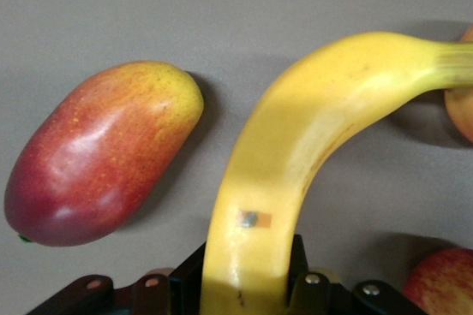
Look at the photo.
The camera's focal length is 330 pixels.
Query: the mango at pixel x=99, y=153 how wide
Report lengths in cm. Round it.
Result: 6 cm
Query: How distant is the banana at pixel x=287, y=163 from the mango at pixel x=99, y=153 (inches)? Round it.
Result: 4 in
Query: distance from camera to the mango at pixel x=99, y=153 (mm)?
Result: 156 mm
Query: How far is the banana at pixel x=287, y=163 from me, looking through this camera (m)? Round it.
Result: 0.12 m
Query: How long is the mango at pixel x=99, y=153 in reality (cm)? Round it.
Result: 11 cm
